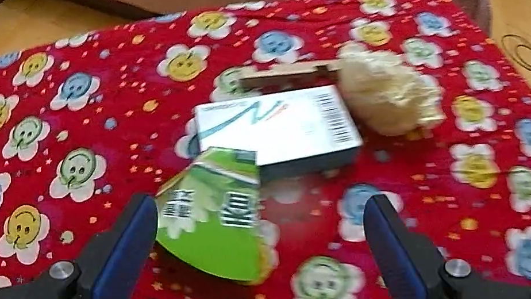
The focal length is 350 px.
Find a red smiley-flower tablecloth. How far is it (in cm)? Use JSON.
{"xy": [39, 163], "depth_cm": 19.8}
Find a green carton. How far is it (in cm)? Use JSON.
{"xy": [211, 221], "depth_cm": 15.5}
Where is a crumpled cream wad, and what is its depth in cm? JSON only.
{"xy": [387, 91], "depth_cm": 19.6}
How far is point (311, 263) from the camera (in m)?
0.17
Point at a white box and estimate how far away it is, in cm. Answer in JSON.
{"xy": [277, 129], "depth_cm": 19.8}
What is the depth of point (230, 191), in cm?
16.4
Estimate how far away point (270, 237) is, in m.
0.18
